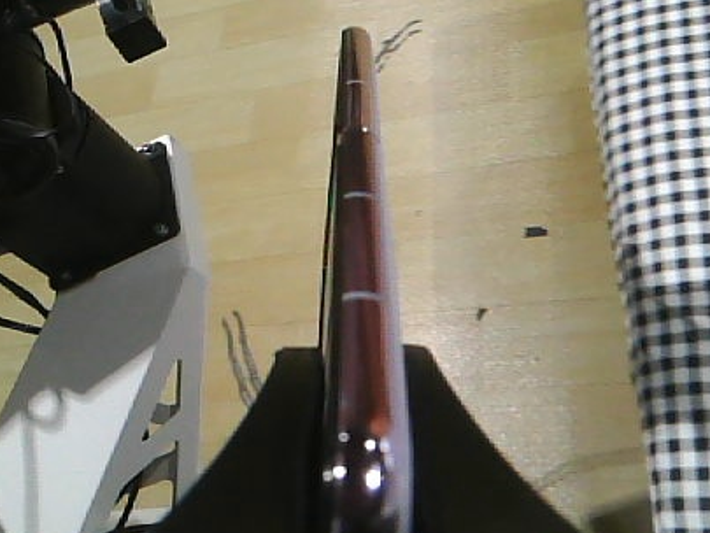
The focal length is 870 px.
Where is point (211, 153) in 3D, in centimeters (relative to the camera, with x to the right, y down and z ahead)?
(-27.9, -22.0, 167.7)

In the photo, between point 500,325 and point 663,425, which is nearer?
point 663,425

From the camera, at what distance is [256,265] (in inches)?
50.69

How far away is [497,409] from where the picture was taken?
3.509 feet

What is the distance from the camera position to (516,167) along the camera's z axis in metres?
1.188

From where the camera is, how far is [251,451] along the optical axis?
0.093m

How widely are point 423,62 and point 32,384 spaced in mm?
1205

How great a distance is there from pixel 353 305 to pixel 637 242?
54.7 centimetres

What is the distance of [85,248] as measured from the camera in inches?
20.64

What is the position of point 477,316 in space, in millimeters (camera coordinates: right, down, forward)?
(157, 64, 1118)

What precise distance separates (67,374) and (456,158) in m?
0.805

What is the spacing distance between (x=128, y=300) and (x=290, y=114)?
1.158 m

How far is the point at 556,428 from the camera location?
104.2cm

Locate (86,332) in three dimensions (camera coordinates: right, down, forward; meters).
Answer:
(-0.162, 0.039, 0.531)

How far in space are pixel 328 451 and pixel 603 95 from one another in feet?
2.586

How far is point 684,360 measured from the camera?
22.24 inches

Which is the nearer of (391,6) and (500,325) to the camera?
(500,325)

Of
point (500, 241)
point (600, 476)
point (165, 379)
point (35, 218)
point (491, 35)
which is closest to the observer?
point (35, 218)

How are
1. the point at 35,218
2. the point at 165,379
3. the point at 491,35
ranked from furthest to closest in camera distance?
1. the point at 491,35
2. the point at 165,379
3. the point at 35,218

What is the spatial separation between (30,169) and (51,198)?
29mm

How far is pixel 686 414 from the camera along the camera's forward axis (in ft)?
1.828

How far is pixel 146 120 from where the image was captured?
1781 millimetres

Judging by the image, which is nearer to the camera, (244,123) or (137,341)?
(137,341)
